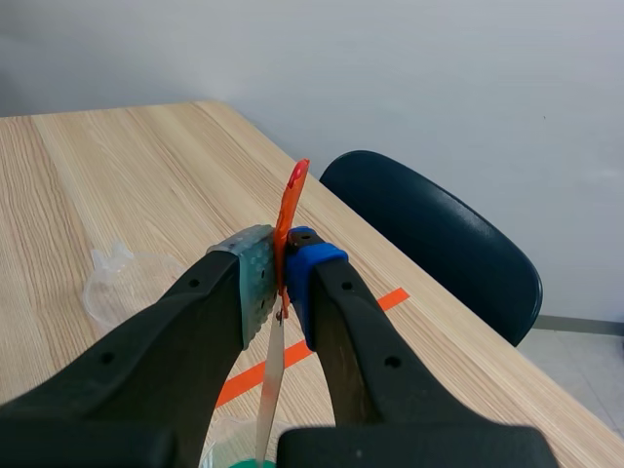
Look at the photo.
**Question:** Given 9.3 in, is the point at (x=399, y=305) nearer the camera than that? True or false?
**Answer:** False

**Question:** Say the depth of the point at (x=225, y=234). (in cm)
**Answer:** Roughly 56.1 cm

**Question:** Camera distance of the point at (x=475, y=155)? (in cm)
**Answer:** Roughly 100.7 cm

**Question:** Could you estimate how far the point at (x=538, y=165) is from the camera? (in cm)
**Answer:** Roughly 102.7 cm

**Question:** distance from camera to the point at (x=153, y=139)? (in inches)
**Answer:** Roughly 28.2 in

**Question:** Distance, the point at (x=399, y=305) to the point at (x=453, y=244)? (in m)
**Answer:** Roughly 0.154 m

